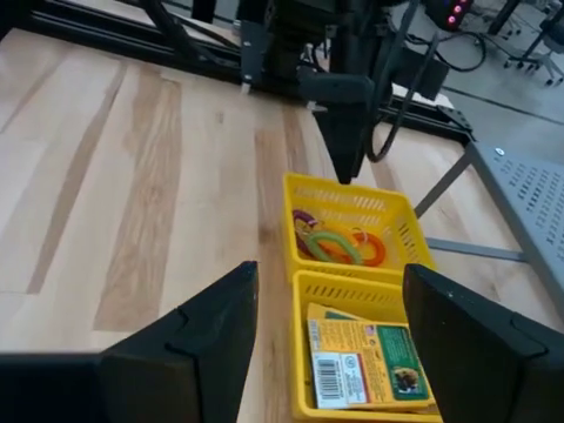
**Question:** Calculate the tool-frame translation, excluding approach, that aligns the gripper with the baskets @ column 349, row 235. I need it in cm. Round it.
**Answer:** right 5 centimeters; down 11 centimeters

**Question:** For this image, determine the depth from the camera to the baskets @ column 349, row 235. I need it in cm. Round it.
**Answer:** 41 centimeters

